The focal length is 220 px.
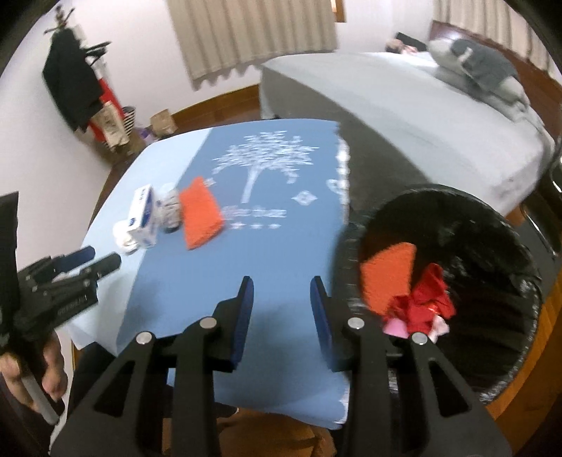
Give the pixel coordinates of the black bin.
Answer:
(506, 264)

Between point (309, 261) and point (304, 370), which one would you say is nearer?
point (304, 370)

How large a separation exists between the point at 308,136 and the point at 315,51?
2113mm

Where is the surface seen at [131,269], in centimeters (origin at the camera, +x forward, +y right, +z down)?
(30.1, -26.2, 6.7)

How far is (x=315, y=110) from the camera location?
0.892 meters

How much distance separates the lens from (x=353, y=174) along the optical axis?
79.9 cm

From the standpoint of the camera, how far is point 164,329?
9.35 inches

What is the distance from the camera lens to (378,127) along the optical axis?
0.554 metres

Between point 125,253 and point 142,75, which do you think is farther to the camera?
point 142,75

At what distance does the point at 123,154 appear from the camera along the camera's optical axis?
1253mm

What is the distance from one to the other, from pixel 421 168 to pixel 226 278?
0.497 metres

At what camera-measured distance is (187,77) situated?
1569mm

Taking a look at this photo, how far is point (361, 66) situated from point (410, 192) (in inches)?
47.20

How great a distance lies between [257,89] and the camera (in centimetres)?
189.9

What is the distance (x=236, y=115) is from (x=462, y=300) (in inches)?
83.50

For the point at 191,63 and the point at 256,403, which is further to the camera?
the point at 191,63

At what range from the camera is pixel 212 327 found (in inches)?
2.80

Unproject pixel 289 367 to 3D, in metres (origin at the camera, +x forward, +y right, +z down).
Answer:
(0.199, 0.008, 0.148)
